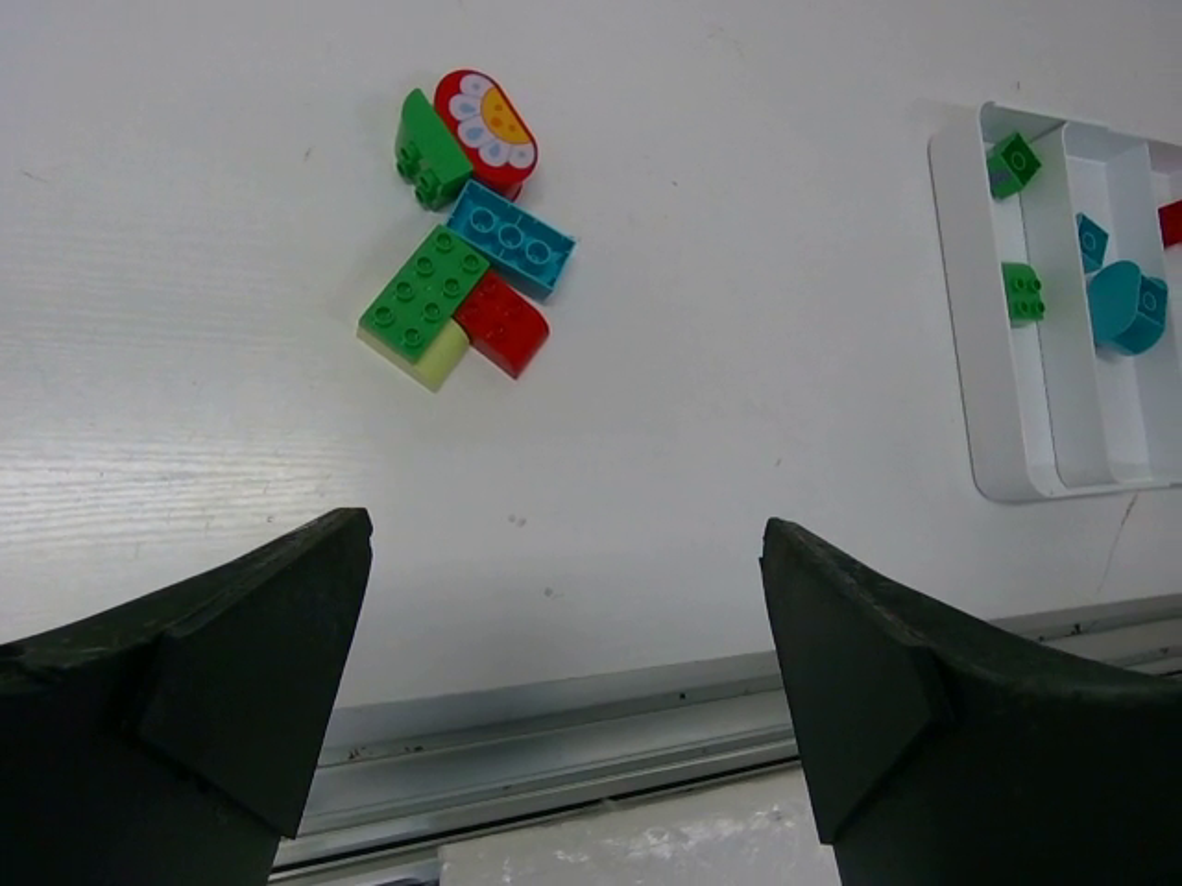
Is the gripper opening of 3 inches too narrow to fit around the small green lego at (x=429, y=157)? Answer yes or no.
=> no
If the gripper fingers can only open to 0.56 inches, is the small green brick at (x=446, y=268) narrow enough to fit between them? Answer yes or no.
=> no
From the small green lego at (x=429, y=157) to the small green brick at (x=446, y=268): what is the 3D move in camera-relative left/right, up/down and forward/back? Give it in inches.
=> right: 0.3, down: 2.1, back: 0.1
